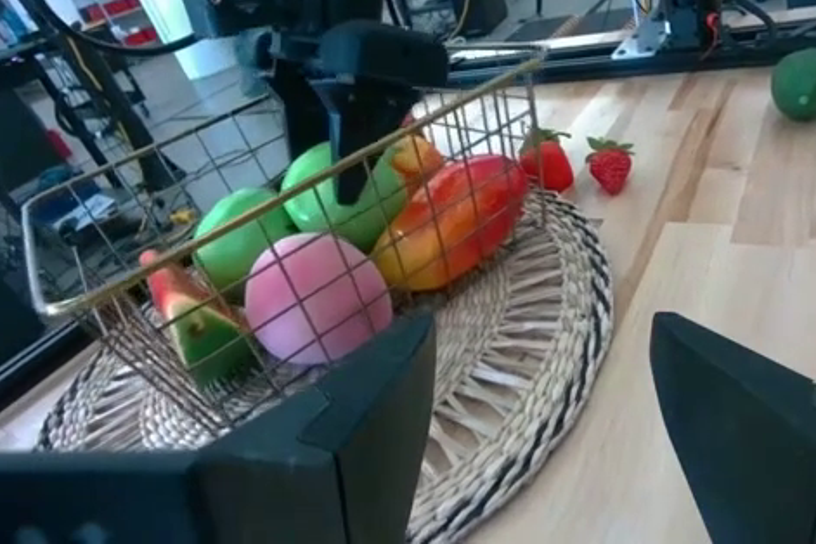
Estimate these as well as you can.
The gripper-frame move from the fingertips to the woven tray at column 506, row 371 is 0.00m left, 0.11m down and 0.15m forward.
